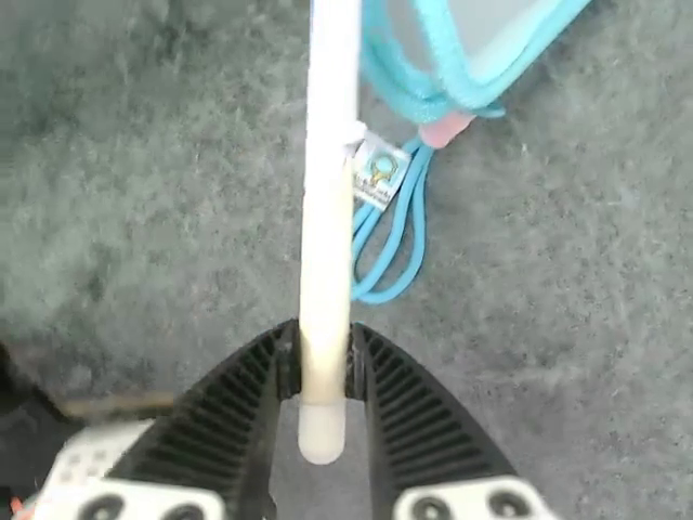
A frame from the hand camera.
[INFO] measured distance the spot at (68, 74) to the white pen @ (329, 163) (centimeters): 16.1
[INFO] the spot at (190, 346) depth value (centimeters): 23.9
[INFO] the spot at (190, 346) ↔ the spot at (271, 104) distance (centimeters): 12.3
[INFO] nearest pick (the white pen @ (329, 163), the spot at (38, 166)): white pen @ (329, 163)
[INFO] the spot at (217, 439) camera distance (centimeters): 8.9
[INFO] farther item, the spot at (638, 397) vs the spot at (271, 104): spot at (638, 397)
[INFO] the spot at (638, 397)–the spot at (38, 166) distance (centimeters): 33.9
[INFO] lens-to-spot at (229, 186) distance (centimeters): 23.4
